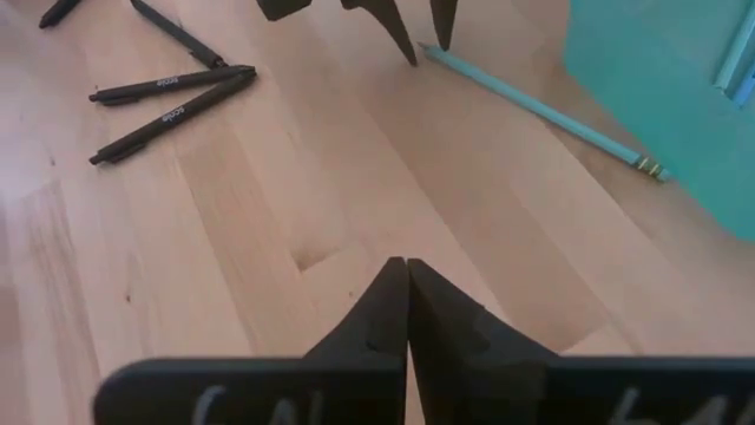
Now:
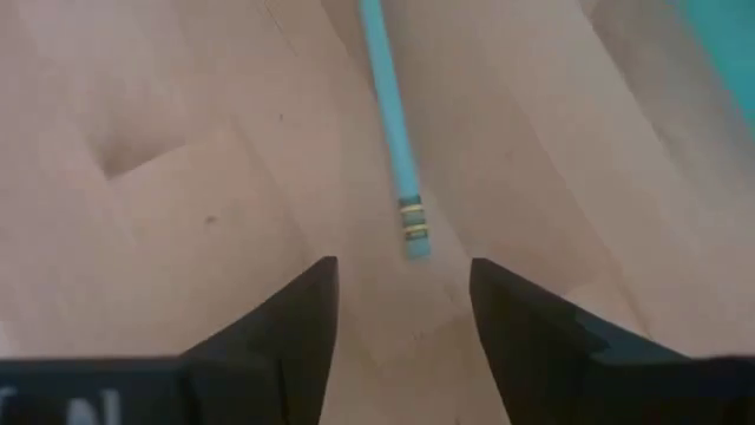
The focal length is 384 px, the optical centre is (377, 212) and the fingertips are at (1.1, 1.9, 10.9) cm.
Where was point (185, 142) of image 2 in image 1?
[339, 249]
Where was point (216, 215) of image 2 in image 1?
[352, 291]
